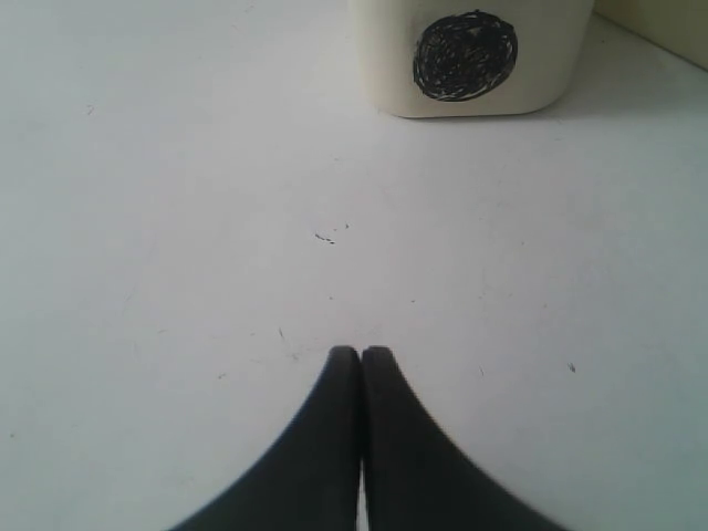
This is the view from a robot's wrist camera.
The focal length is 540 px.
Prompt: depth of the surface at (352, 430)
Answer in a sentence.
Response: Its depth is about 3.3 in.

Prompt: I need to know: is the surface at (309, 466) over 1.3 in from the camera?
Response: Yes

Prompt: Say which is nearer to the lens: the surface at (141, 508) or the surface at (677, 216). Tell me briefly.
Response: Should be the surface at (141, 508).

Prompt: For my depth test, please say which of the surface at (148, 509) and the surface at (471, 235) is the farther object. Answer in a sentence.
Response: The surface at (471, 235) is farther.

